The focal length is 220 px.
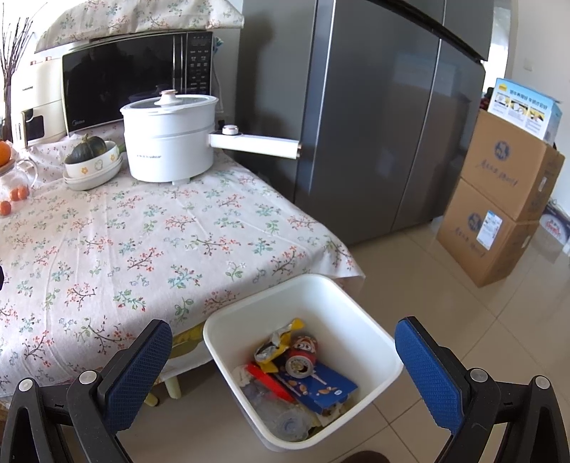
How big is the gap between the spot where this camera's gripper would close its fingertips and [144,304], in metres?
0.225

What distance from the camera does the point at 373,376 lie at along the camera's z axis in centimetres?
35.1

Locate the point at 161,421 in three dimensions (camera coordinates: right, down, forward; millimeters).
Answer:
(-277, 416, 387)

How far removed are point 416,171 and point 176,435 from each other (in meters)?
1.164

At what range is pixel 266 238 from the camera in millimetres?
392

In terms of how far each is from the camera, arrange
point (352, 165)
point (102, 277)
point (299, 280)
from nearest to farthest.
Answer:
point (102, 277), point (299, 280), point (352, 165)

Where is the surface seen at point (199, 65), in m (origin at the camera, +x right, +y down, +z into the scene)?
(-0.257, -0.527, 0.578)

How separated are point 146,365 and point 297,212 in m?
0.407

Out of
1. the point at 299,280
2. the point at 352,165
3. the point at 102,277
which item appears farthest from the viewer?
the point at 352,165

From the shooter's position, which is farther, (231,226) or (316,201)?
(316,201)

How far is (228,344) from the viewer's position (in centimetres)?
36.6

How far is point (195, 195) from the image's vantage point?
1.562 ft

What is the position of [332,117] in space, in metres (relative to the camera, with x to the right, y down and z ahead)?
(0.121, -0.300, 0.550)

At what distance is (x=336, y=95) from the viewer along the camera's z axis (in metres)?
0.518

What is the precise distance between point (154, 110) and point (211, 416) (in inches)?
26.29

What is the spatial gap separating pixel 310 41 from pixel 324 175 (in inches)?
14.68

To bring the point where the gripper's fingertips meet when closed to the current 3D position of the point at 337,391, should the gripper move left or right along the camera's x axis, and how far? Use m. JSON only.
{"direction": "right", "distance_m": 0.099}

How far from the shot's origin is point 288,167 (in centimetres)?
69.5

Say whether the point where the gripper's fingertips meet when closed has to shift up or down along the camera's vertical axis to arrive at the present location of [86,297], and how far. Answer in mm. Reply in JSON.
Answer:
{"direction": "down", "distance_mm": 45}

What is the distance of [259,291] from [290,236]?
0.102 m

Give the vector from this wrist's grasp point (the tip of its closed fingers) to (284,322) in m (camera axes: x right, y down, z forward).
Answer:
(0.000, 0.120, 0.307)

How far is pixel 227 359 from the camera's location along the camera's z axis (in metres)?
0.380

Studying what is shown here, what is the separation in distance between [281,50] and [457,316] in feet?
3.560

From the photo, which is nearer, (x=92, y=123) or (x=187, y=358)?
(x=187, y=358)

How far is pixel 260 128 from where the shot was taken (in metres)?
0.785

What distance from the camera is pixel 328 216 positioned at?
73.6cm
